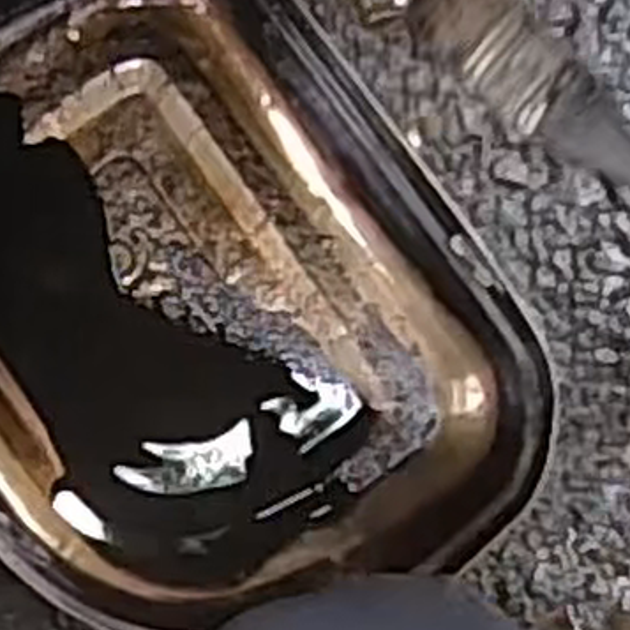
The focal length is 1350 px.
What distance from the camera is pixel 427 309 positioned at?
0.694 metres

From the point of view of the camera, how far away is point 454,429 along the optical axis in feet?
2.251

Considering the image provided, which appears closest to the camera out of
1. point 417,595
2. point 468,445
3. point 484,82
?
point 484,82

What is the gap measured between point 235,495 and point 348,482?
0.057 m

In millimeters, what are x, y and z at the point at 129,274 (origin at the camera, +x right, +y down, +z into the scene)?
(-95, -21, 687)

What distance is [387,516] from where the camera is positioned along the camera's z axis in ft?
2.192

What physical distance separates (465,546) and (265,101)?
0.801 ft

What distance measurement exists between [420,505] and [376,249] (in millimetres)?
132

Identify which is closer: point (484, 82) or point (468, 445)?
point (484, 82)

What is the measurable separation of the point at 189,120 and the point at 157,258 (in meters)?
0.073

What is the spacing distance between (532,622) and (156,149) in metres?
0.312

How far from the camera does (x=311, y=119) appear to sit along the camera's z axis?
69.5cm

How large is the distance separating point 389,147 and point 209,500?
0.197 meters

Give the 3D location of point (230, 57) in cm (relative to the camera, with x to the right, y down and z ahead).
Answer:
(-4.3, -13.0, 69.1)

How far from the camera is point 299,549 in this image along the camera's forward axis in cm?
65.9

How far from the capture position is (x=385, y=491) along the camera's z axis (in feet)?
2.218

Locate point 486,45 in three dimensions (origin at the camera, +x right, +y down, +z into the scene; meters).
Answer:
(0.047, -0.075, 0.386)

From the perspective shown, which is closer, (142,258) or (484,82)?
(484,82)

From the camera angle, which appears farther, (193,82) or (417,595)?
(193,82)

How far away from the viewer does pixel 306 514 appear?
0.670 meters

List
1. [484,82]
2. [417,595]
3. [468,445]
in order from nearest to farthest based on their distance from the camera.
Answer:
[484,82] → [417,595] → [468,445]

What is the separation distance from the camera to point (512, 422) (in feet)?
2.204

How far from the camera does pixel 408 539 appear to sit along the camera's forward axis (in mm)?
663
